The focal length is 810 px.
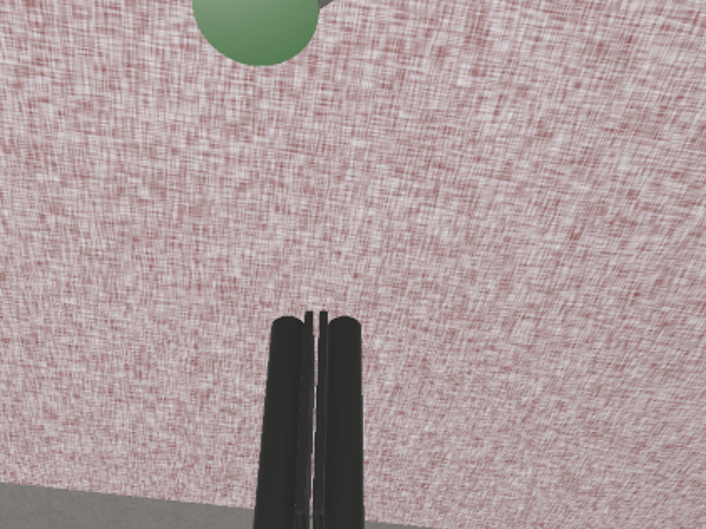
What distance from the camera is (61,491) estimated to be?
5.901 feet

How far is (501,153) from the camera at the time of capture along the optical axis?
0.410m

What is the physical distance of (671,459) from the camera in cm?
58.5

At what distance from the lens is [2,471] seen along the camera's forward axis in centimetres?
61.6

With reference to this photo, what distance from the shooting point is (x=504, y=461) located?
591mm

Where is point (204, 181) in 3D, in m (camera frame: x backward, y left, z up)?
(-0.426, 0.078, 0.044)

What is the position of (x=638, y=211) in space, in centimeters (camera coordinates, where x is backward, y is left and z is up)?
(-43.4, -15.2, 2.8)

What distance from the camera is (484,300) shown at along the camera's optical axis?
1.579 feet

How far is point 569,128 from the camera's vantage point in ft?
1.310

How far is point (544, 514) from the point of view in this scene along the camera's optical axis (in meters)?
0.639

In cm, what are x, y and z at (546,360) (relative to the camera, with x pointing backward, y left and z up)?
(-51.6, -12.2, -6.1)

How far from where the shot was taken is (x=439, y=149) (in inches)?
16.12
